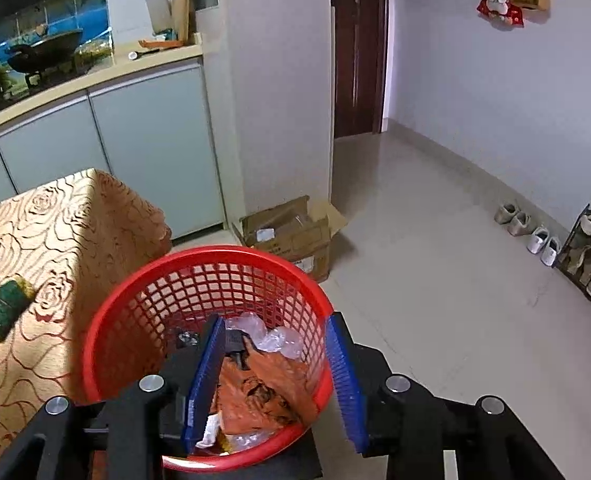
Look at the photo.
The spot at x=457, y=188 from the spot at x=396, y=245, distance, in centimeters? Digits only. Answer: 67.0
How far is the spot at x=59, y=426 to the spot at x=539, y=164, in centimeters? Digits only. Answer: 184.1
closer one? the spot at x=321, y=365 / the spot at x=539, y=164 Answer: spot at x=321, y=365
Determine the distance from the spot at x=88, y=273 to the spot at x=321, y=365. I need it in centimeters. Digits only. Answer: 26.2
